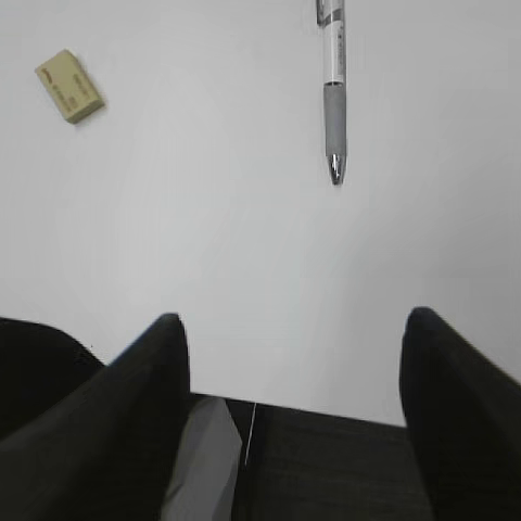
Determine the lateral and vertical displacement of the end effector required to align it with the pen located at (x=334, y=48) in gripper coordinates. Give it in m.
right: 0.025 and up: 0.048
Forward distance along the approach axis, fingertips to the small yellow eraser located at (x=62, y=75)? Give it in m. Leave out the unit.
0.202
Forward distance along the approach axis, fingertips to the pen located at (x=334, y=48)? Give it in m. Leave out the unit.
0.211
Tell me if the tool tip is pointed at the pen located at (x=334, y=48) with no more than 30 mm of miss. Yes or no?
no
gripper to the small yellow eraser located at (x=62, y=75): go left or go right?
left
